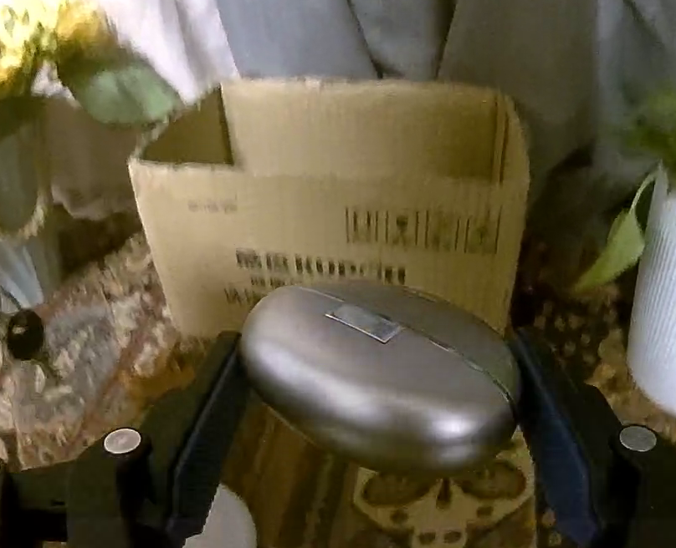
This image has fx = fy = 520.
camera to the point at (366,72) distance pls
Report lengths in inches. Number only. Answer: 14.2
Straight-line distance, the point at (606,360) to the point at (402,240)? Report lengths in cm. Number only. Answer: 18.5
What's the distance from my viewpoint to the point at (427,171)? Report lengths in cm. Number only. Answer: 39.6
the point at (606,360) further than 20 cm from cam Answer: yes
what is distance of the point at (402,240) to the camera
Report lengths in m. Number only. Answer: 0.269
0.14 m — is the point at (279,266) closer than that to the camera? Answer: no
